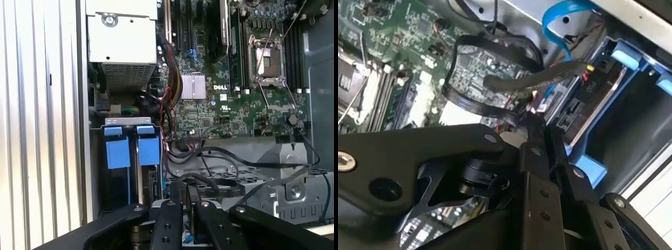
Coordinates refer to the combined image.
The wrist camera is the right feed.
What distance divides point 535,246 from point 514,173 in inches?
1.64

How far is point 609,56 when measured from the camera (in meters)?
0.176

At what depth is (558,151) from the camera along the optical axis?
14.0 centimetres

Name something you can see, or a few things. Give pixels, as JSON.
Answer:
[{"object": "flat black disk wire", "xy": [531, 77]}]

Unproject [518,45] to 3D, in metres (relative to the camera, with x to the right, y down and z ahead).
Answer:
(0.015, -0.084, 0.326)

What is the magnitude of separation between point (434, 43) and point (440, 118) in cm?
9.0

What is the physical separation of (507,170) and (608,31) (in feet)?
0.354

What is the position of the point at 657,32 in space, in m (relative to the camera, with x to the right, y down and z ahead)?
(0.077, -0.047, 0.147)

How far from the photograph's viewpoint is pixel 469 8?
1.088ft

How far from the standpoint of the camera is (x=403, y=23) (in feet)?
1.170

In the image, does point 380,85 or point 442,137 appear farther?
point 380,85

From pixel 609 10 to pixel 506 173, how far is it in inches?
3.93

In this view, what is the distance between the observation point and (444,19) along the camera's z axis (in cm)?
33.7

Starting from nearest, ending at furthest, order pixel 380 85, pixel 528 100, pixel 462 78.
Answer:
pixel 528 100
pixel 462 78
pixel 380 85

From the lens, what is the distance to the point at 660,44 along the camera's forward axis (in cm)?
14.9

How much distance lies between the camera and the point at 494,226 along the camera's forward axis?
8.1 cm

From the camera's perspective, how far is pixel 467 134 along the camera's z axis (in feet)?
0.355
